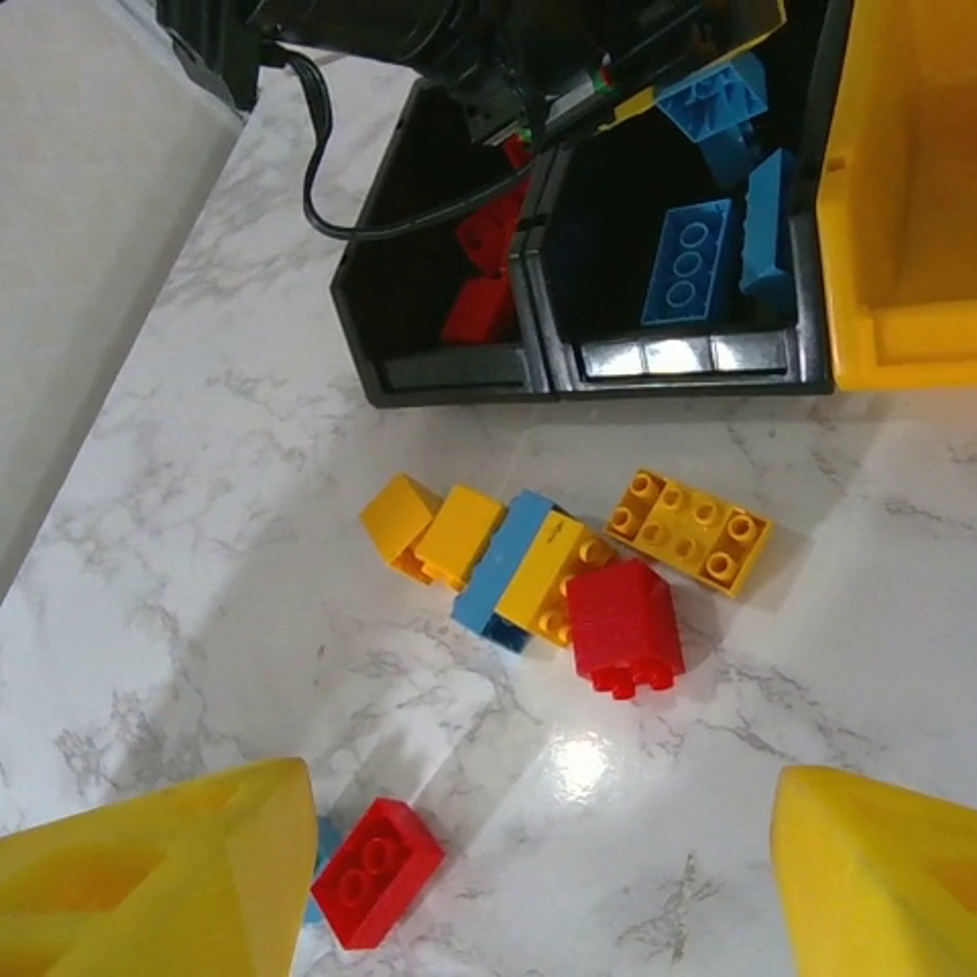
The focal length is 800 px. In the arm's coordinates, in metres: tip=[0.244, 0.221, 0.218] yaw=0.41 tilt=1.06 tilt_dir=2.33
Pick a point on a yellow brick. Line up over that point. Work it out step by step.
Yellow brick: pixel (469, 518)
Going straight down, the gripper lands at: (888, 904)
Error right in the image: about -0.139 m
Error up in the image: about 0.155 m
Image right, in the arm's axes = (cos(yaw), sin(yaw)) = (cos(0.41), sin(0.41)) = (0.917, 0.399)
Image up, in the arm's axes = (-sin(yaw), cos(yaw)) = (-0.399, 0.917)
Move = error right * image right + error up * image up = -0.139 * (0.917, 0.399) + 0.155 * (-0.399, 0.917) = (-0.189, 0.087) m
Goal = tip + move = (0.244, 0.221) + (-0.189, 0.087) = (0.055, 0.308) m
Length of the move = sqrt((-0.189)^2 + 0.087^2) = 0.208 m
Lined up already (within 0.02 m)? 0.208 >= 0.02, so no
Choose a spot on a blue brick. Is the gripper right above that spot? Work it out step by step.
Blue brick: pixel (723, 96)
Going straight down, the gripper lands at: (888, 904)
Error right in the image: about 0.009 m (measured parallel to the ground, though from here the point appears left of the landing spot)
Error up in the image: about 0.299 m
Image right, in the arm's axes = (cos(yaw), sin(yaw)) = (cos(0.41), sin(0.41)) = (0.917, 0.399)
Image up, in the arm's axes = (-sin(yaw), cos(yaw)) = (-0.399, 0.917)
Move = error right * image right + error up * image up = 0.009 * (0.917, 0.399) + 0.299 * (-0.399, 0.917) = (-0.111, 0.278) m
Goal = tip + move = (0.244, 0.221) + (-0.111, 0.278) = (0.133, 0.499) m
Length of the move = sqrt((-0.111)^2 + 0.278^2) = 0.299 m
Lined up (within 0.02 m)? 0.299 >= 0.02, so no
